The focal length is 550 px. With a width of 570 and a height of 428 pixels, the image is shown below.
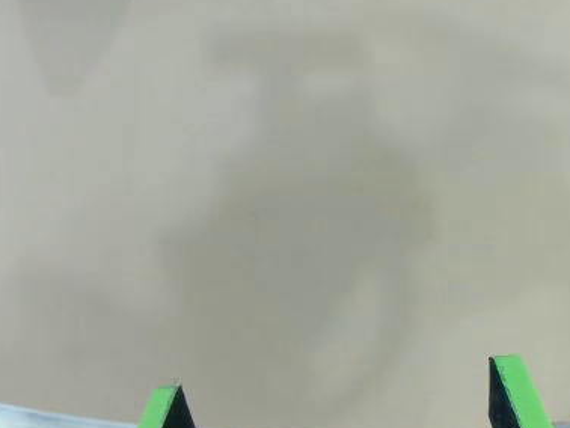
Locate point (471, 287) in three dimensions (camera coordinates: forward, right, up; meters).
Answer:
(0.335, 0.119, -0.047)

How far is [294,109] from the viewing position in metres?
0.306

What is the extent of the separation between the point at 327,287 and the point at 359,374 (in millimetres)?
66

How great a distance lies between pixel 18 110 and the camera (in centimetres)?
30.0

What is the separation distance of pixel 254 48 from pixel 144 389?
227 millimetres

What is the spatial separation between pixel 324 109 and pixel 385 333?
0.146 meters

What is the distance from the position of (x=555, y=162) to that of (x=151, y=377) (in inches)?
11.67

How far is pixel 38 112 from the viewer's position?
0.301 metres

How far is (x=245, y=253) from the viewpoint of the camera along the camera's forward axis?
0.325 m

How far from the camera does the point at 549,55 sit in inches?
11.84

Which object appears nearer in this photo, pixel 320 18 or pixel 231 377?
pixel 320 18

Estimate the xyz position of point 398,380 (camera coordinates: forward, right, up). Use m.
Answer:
(0.348, 0.075, -0.112)

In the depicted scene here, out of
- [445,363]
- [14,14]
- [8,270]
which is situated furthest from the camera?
[445,363]

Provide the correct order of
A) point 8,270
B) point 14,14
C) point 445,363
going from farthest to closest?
point 445,363 → point 8,270 → point 14,14

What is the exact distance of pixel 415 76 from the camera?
0.303 m

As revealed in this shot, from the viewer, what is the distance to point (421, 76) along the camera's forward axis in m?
0.303

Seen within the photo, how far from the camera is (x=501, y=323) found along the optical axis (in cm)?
34.1

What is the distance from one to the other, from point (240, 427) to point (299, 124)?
8.07 inches

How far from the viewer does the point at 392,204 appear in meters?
0.320

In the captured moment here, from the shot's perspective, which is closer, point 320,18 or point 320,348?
point 320,18

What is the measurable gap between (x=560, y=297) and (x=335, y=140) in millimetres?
190

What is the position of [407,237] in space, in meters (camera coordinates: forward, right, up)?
(0.325, 0.074, -0.014)
